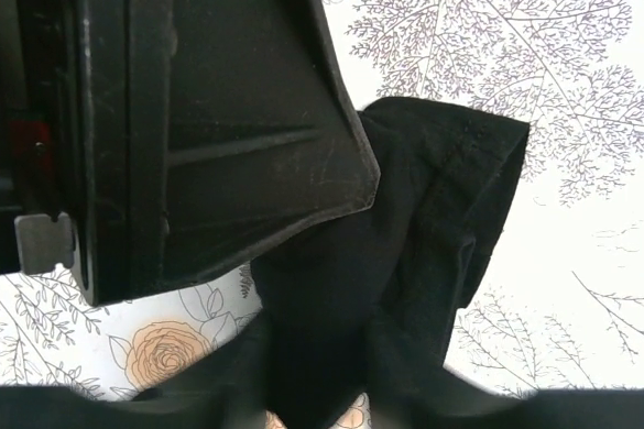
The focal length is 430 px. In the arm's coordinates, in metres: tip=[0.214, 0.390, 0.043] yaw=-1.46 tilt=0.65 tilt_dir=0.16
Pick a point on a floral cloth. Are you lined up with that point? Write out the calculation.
Floral cloth: pixel (572, 307)
Where the gripper would land, going straight down: (318, 315)
Offset right in the picture ≈ 0.102 m
Offset up in the picture ≈ -0.005 m
Picture right, in the arm's axes = (cos(yaw), sin(yaw)) = (cos(-1.46), sin(-1.46)) = (0.111, -0.994)
Picture up, in the arm's axes = (-sin(yaw), cos(yaw)) = (0.994, 0.111)
Move = offset right × picture right + offset up × picture up = 0.102 × (0.111, -0.994) + (-0.005) × (0.994, 0.111) = (0.006, -0.102) m
Target = tip + move = (0.214, 0.390) + (0.006, -0.102) = (0.220, 0.288) m
Distance to move = √(0.006² + (-0.102)²) = 0.102 m
Lined up (within 0.02 m)? 0.102 ≥ 0.02, so no
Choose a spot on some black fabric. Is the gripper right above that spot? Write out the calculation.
Black fabric: pixel (408, 257)
Where the gripper would land, going straight down: (318, 315)
Offset right in the picture ≈ 0.031 m
Offset up in the picture ≈ 0.020 m
Picture right, in the arm's axes = (cos(yaw), sin(yaw)) = (cos(-1.46), sin(-1.46)) = (0.111, -0.994)
Picture up, in the arm's axes = (-sin(yaw), cos(yaw)) = (0.994, 0.111)
Move = offset right × picture right + offset up × picture up = 0.031 × (0.111, -0.994) + 0.020 × (0.994, 0.111) = (0.023, -0.029) m
Target = tip + move = (0.214, 0.390) + (0.023, -0.029) = (0.237, 0.361) m
Distance to move = √(0.023² + (-0.029)²) = 0.037 m
Lined up (within 0.02 m)? 0.037 ≥ 0.02, so no
